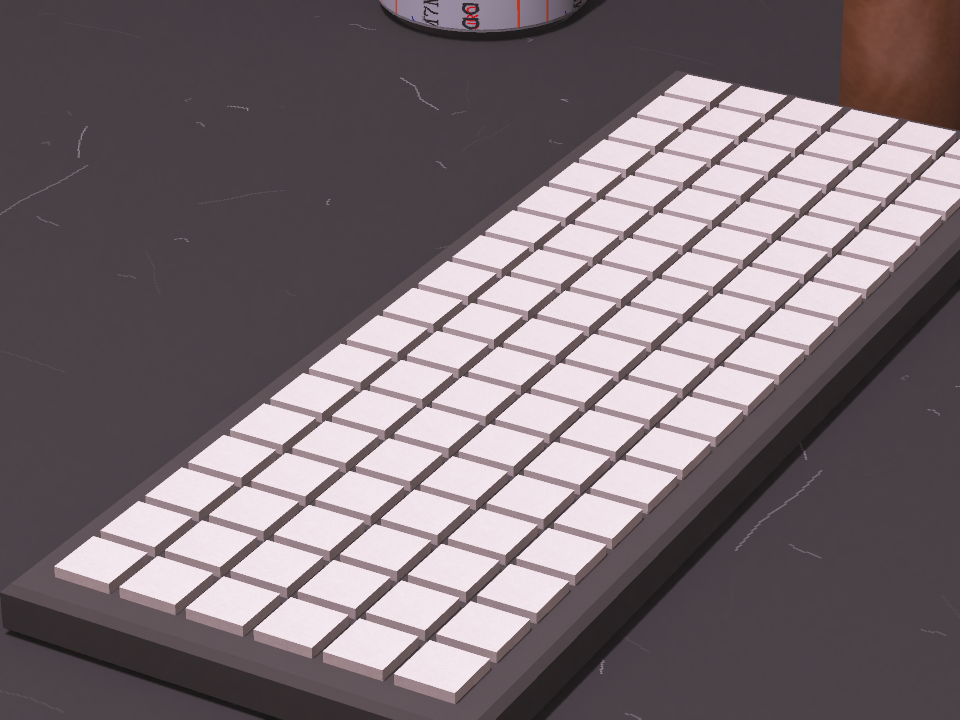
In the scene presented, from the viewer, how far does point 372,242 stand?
97.5 cm

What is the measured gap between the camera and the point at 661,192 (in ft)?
3.165

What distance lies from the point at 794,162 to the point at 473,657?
0.284 meters

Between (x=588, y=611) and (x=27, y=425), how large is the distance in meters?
0.188

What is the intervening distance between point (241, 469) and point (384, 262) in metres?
0.154

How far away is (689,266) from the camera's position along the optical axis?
922mm

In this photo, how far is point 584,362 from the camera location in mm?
872

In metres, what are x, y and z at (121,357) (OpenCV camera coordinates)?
(-0.100, -0.001, 0.912)

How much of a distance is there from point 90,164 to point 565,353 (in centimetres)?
21.4

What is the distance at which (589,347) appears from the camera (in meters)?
0.879

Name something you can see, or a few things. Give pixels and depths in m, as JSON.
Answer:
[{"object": "keyboard", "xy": [524, 421], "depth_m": 0.844}]

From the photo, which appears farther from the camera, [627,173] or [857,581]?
[627,173]

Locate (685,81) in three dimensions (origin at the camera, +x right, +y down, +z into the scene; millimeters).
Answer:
(65, -88, 1037)

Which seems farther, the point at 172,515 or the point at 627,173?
the point at 627,173

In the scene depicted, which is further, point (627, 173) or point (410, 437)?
point (627, 173)

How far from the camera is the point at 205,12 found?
1.136m

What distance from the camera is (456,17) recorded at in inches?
43.55

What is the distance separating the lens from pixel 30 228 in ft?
3.233
